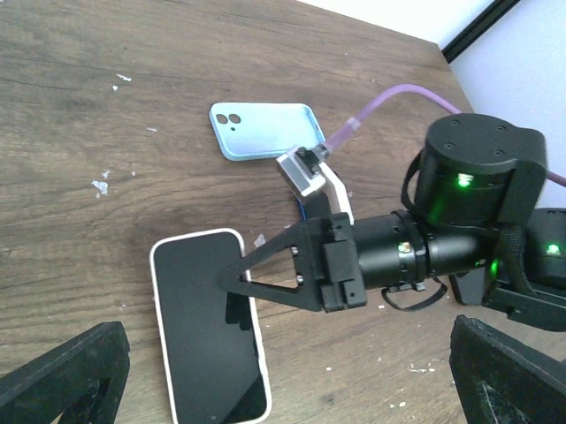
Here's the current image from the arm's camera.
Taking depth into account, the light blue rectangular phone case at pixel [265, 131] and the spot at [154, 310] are 25.3 centimetres apart.
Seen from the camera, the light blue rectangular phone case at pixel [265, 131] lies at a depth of 44.1 centimetres.
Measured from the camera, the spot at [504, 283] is 23.1 centimetres away.
